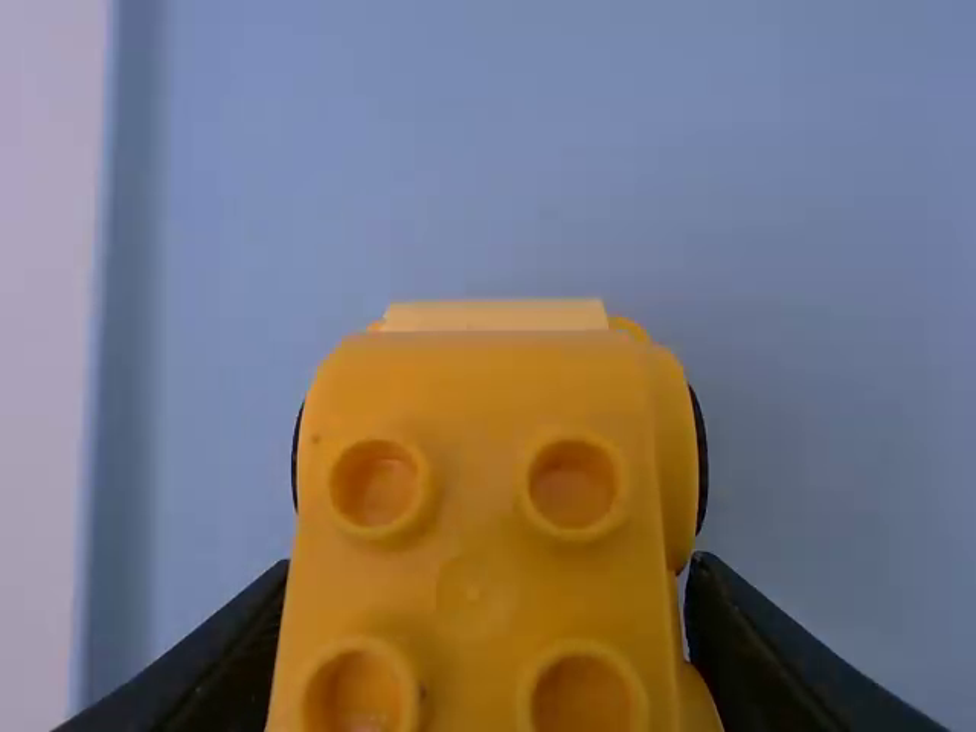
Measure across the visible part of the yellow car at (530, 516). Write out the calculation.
Real size ≈ 4.5 cm
Edge pixels: (298, 516), (694, 516)
Size in the image = 694 - 298 = 396 px
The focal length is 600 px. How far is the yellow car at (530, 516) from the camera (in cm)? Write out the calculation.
Depth = focal length * real size / size in the image = 600 * 4.5 / 396 = 6.8 cm
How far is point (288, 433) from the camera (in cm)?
13.0
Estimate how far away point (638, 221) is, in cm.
13.3
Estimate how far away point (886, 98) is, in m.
0.133
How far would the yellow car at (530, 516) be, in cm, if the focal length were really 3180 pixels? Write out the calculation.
Depth = focal length * real size / size in the image = 3180 * 4.5 / 396 = 36.1 cm
